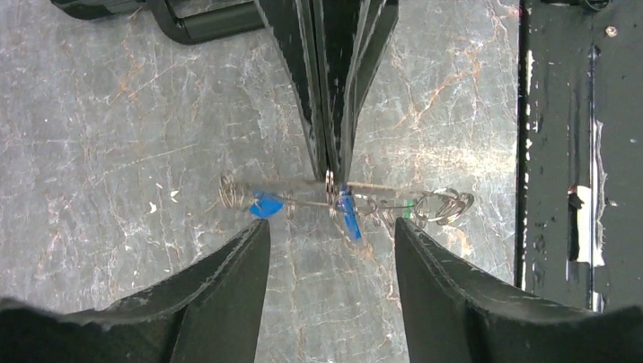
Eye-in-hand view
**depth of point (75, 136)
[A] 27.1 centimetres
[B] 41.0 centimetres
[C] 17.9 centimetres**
[B] 41.0 centimetres

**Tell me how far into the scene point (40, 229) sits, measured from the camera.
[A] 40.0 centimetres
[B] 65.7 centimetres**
[A] 40.0 centimetres

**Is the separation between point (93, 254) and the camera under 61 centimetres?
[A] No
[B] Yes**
[B] Yes

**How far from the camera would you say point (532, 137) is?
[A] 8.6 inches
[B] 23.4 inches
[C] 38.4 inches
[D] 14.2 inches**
[D] 14.2 inches

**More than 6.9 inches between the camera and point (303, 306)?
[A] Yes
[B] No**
[A] Yes

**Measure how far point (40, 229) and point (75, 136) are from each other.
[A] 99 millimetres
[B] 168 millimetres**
[A] 99 millimetres

